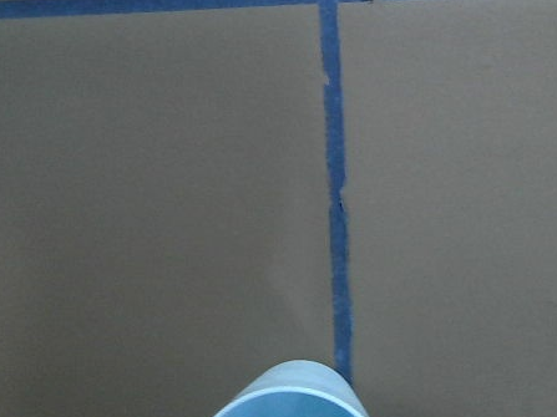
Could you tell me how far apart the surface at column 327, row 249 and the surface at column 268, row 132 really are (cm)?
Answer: 6.7
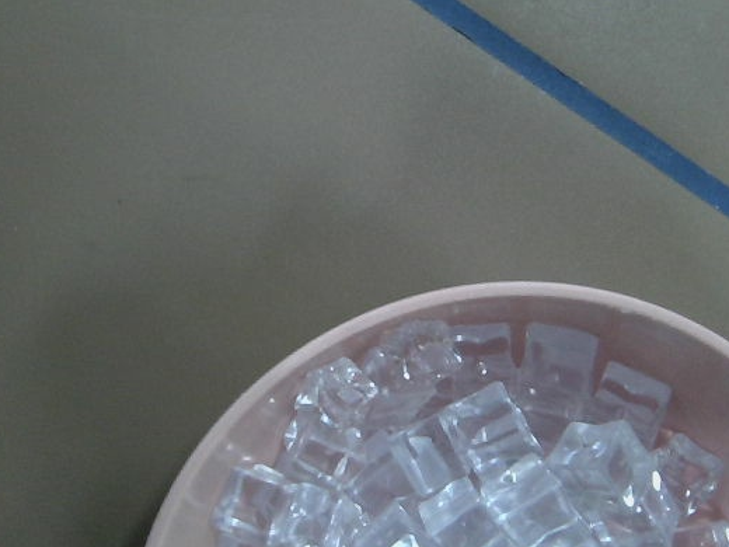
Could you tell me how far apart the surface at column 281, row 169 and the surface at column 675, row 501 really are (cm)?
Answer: 18.4
